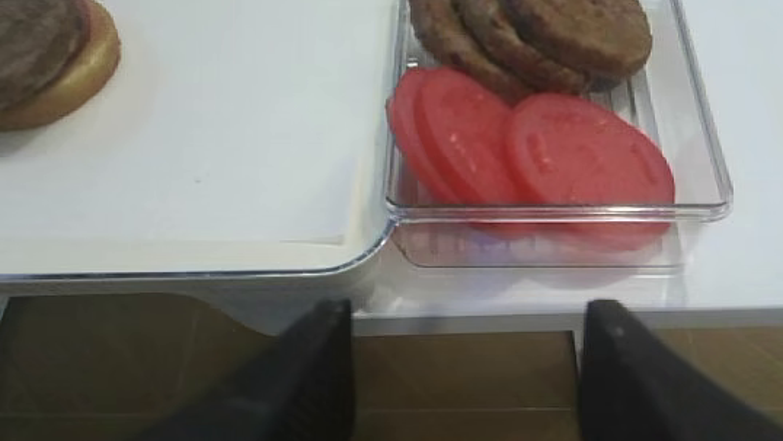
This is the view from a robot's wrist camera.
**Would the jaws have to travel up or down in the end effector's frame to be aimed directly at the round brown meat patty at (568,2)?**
up

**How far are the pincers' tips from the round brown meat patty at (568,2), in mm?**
255 millimeters

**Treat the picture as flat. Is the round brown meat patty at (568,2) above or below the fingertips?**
above

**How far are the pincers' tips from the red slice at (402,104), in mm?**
176 millimeters

